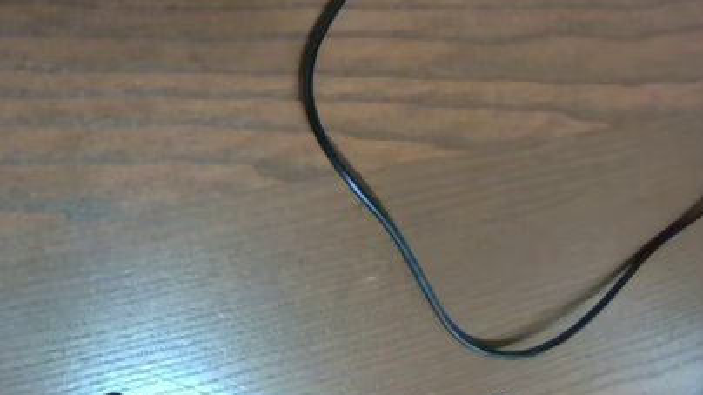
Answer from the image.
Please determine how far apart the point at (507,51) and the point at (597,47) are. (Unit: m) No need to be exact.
It comes to 0.06 m.
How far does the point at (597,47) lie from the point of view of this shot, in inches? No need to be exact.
13 in, roughly.
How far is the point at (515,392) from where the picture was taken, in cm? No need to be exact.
32 cm.
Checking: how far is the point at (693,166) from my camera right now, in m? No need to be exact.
Somewhere near 0.37 m.
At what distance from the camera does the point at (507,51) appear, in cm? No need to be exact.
The depth is 30 cm.
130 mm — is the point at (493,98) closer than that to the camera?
no
